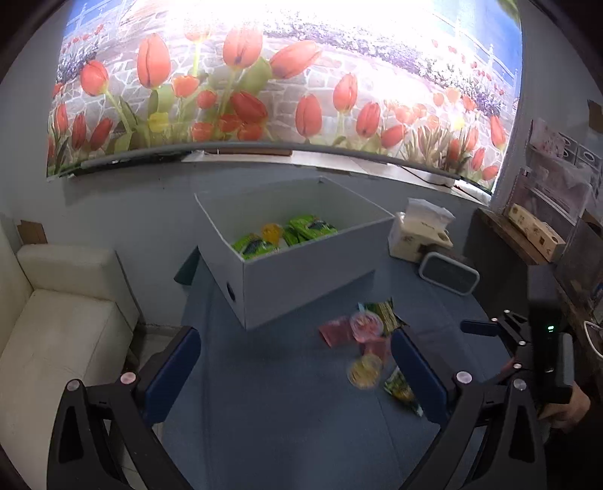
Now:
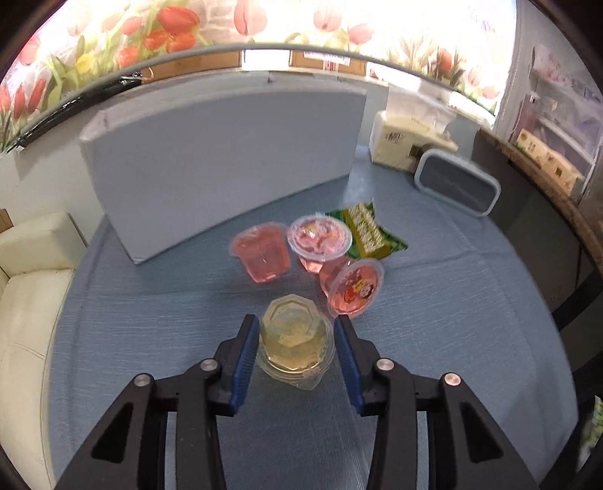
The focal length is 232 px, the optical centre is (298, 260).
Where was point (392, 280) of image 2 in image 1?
hidden
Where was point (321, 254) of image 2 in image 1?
[366, 334]
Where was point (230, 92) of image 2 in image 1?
[325, 236]
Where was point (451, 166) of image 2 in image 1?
[445, 263]
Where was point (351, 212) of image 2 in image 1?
[380, 306]
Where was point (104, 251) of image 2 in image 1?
[211, 315]
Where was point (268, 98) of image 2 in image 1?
[342, 236]
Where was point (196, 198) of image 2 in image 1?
[293, 294]
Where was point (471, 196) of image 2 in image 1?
[457, 283]
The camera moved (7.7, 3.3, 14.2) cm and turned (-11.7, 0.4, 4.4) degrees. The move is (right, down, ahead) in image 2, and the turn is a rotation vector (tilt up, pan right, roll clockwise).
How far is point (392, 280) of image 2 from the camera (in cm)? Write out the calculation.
Same point in image 1: hidden, so can't triangulate
Estimated depth ~ 18.7 cm
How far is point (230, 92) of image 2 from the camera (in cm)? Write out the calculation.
Same point in image 1: (325, 236)
Lens distortion: too large to triangulate
Estimated depth ~ 13.2 cm
